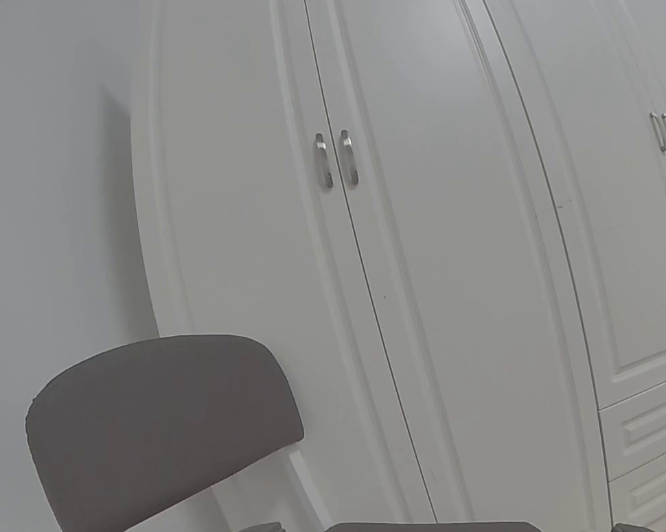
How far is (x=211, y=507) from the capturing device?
2.608 feet

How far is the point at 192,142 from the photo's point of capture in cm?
71.8

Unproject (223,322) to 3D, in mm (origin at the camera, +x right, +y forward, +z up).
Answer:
(-198, 652, -94)

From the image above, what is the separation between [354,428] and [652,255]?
2.470 feet

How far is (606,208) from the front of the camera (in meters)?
0.625

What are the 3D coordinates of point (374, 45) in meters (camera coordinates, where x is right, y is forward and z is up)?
(0.060, 0.723, 0.465)

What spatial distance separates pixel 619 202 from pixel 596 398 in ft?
1.451

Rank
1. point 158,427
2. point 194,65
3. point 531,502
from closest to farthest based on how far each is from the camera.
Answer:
point 158,427
point 531,502
point 194,65

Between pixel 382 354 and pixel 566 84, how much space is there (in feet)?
2.386

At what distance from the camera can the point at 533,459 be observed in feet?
1.810

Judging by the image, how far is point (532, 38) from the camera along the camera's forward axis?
70.6 cm

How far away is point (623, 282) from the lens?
594 mm

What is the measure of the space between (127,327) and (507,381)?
2.968 ft

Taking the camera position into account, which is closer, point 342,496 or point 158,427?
point 158,427

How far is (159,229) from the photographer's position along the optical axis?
27.37 inches

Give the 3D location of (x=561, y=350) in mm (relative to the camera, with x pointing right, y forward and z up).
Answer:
(439, 584, -152)

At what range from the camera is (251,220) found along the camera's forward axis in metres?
0.678

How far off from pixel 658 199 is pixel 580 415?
21.79 inches

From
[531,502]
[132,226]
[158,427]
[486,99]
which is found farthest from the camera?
[132,226]

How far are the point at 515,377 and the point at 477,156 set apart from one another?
0.439 meters

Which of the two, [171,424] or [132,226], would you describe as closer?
[171,424]

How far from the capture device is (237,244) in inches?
26.51

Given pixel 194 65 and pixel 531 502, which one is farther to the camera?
pixel 194 65
